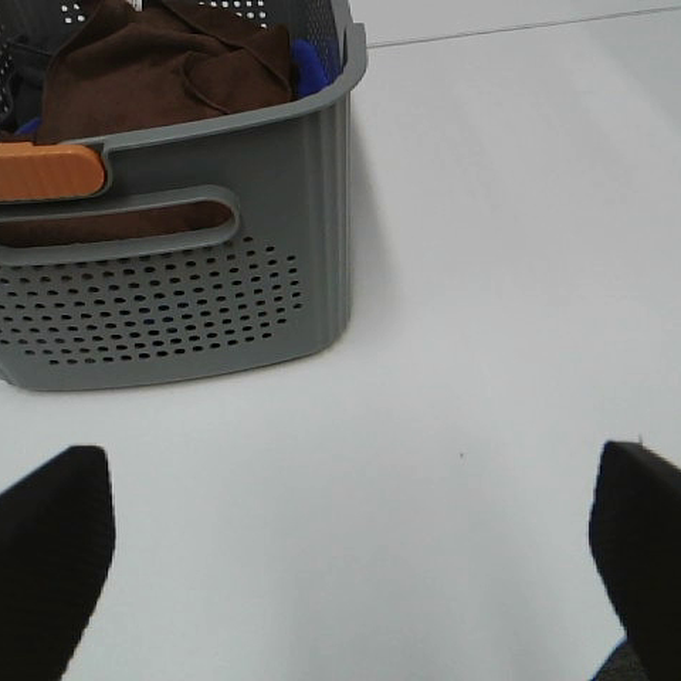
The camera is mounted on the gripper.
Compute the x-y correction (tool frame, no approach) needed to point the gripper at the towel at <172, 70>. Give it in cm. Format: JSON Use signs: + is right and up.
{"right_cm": -12.1, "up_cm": 5.4}
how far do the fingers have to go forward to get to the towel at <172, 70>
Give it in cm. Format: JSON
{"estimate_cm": 42.6}
